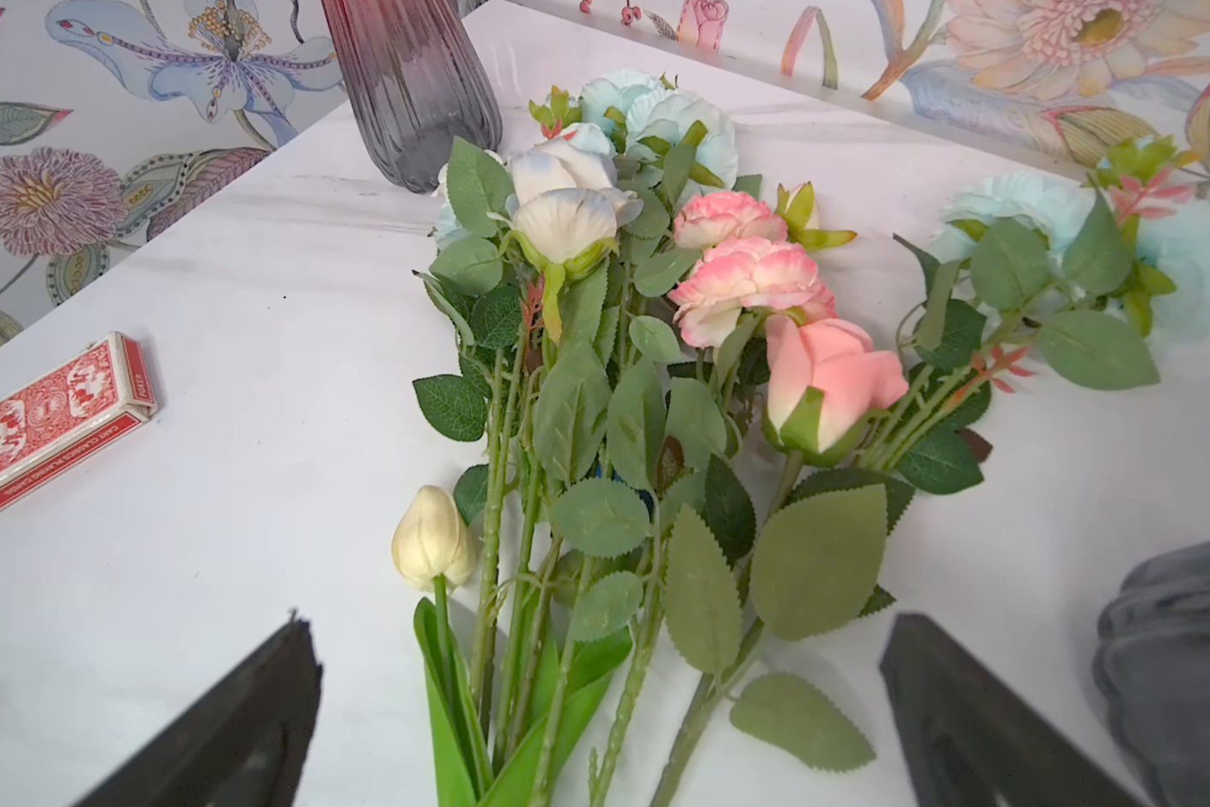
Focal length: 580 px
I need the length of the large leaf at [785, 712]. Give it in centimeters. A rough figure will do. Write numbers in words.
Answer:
five centimetres
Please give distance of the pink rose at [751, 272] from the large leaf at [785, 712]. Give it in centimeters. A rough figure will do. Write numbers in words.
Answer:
sixteen centimetres
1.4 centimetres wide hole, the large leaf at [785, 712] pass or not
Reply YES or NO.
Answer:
NO
